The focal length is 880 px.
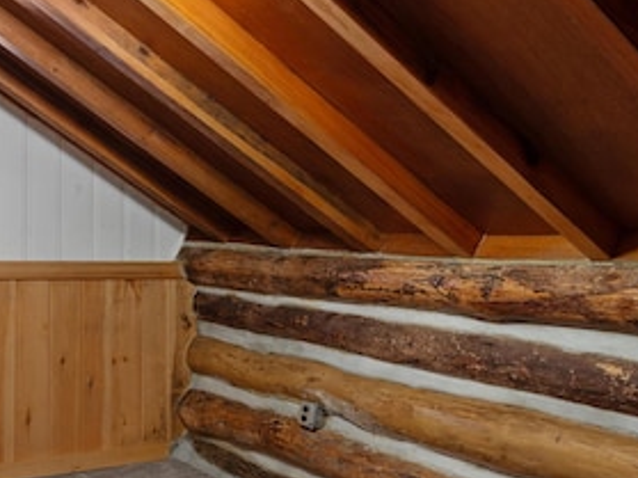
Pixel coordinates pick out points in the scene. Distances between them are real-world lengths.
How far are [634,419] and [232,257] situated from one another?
2.32m

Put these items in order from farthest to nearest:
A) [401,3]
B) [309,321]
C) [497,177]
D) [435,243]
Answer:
[309,321] → [435,243] → [497,177] → [401,3]

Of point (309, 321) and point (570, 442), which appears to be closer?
point (570, 442)

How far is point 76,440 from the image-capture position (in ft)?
14.8

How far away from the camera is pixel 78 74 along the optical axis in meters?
3.49

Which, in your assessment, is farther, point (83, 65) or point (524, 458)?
point (83, 65)

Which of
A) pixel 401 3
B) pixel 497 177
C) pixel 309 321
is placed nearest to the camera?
pixel 401 3

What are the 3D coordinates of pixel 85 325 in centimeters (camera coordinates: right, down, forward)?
(-125, 47, 457)

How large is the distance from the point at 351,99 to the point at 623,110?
0.83 metres

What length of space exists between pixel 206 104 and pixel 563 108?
1324 millimetres

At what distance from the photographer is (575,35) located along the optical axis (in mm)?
2118

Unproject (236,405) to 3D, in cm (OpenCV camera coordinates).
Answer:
(-42, 85, 444)

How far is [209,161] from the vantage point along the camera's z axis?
391 cm

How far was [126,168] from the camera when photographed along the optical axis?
14.4 ft

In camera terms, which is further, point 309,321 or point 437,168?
point 309,321

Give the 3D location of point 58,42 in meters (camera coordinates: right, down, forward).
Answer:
(-1.03, -0.77, 3.36)

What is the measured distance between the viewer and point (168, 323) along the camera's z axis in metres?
4.89

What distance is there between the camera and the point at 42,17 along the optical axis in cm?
311

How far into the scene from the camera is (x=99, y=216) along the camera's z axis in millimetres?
4601

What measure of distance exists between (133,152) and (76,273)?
2.53 feet

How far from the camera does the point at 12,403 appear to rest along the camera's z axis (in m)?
4.30

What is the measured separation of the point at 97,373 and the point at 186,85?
81.4 inches

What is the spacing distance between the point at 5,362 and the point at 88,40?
6.61 feet
